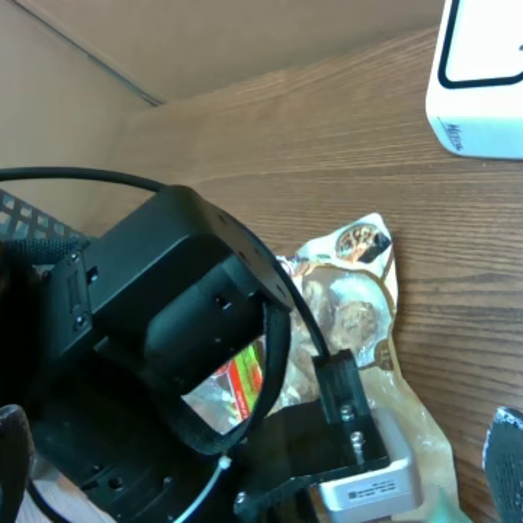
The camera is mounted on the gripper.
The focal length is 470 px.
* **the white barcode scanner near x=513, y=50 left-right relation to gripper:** right
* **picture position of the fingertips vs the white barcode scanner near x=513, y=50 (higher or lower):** lower
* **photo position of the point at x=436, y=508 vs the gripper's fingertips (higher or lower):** lower
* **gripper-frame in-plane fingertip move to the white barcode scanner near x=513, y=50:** right by 172 mm, then up by 69 mm
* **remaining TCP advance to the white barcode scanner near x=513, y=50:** 274 mm
